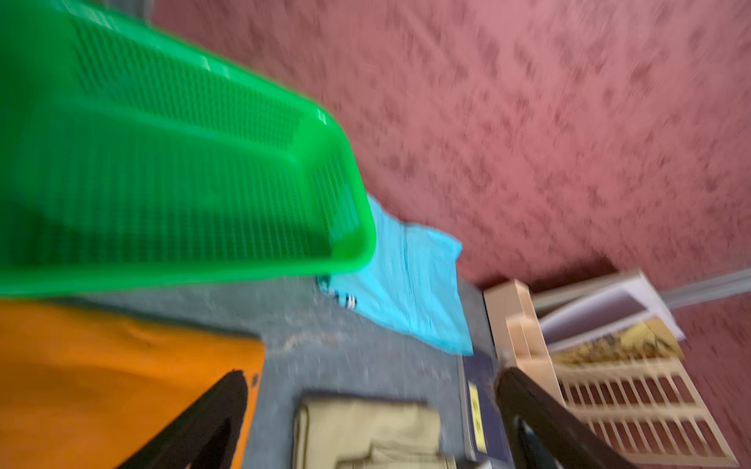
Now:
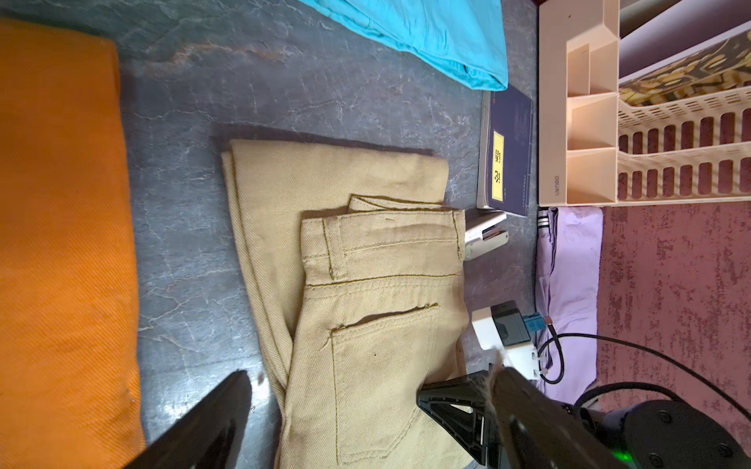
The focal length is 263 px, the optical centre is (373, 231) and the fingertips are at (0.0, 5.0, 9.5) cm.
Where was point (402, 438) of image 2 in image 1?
out of view
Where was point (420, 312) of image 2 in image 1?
out of view
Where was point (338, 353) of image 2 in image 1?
out of view
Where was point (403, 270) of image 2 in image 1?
out of view
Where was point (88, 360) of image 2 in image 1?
out of view
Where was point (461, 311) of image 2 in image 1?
out of view
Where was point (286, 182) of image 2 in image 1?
[333, 433]
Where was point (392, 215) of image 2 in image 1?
[401, 465]
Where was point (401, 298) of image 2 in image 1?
out of view
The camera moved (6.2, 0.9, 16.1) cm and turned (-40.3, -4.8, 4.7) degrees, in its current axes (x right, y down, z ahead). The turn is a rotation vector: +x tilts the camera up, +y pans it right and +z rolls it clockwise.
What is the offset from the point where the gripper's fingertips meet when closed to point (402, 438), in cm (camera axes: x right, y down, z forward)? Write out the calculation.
Same point in image 1: out of view, so can't triangulate
Depth by eye ≈ 27.8 cm
Right of the camera ≈ 3.1 cm
Down from the camera ≈ 20.5 cm
Offset = (right, down, depth) − fingertips = (3.1, 20.5, 27.8) − (0.0, 5.0, 9.5) = (3.1, 15.5, 18.3) cm
Between the fingers? no
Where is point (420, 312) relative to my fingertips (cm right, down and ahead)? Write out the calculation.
Same point in image 1: out of view, so can't triangulate
Depth by eye ≈ 28.0 cm
Right of the camera ≈ 5.1 cm
Down from the camera ≈ 8.1 cm
Offset = (right, down, depth) − fingertips = (5.1, 8.1, 28.0) − (0.0, 5.0, 9.5) = (5.1, 3.1, 18.5) cm
Between the fingers? no
